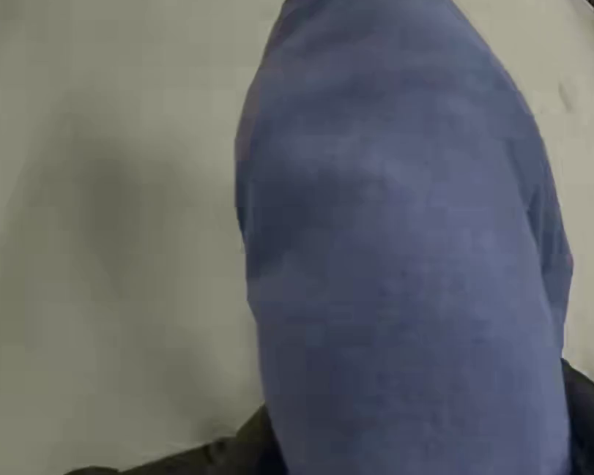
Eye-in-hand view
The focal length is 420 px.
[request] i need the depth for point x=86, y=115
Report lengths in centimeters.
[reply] 14.0
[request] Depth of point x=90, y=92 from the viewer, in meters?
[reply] 0.143
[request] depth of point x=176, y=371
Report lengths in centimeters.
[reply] 13.6
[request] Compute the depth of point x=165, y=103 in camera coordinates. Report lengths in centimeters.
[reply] 15.8
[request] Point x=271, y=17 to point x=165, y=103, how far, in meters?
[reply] 0.082
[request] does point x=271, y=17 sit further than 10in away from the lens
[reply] nope
